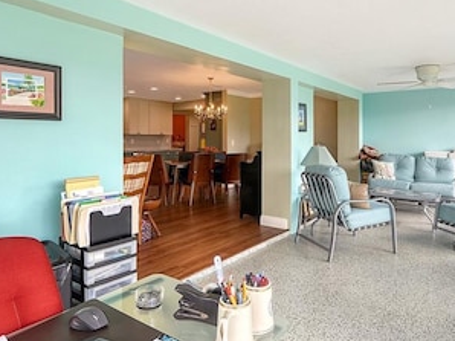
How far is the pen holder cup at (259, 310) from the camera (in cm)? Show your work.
Endpoints: (259, 286), (265, 334)
Real size ≈ 14.2 cm
Size in the image = √((265 - 259)² + (334 - 286)²) = 48 px
Focal length ≈ 320 px
Depth = focal length × real size / size in the image = 320 × 14.2 / 48 = 94.7 cm
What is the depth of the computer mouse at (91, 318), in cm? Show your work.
Endpoints: (69, 320), (108, 320)
Real size ≈ 11.5 cm
Size in the image = 108 - 69 = 39 px
Depth = focal length × real size / size in the image = 320 × 11.5 / 39 = 94.4 cm
